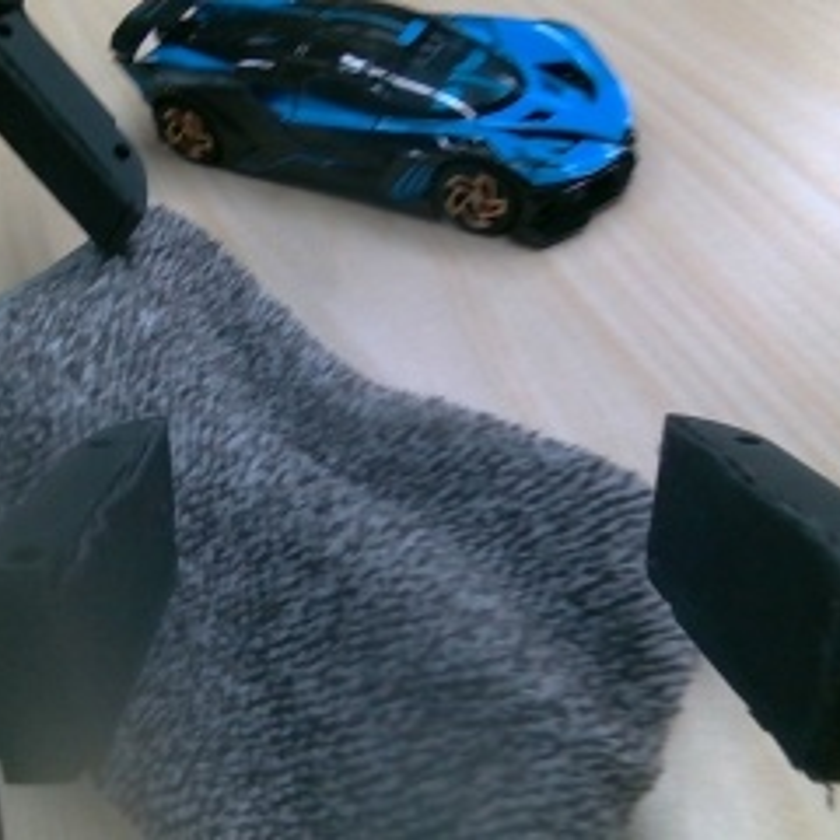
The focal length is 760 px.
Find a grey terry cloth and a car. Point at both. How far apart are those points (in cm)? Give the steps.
Grey terry cloth: at (418, 666), depth ≈ 9.2 cm
Car: at (439, 113), depth ≈ 19.8 cm
Difference across the image ≈ 11.1 cm
Depth difference = 19.8 - 9.2 = 10.6 cm
Straight-line distance = √(difference across the image² + depth difference²) = √(11.1² + 10.6²) = 15.3 cm
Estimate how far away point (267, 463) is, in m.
0.111
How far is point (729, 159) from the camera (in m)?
0.214
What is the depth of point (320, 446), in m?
0.122
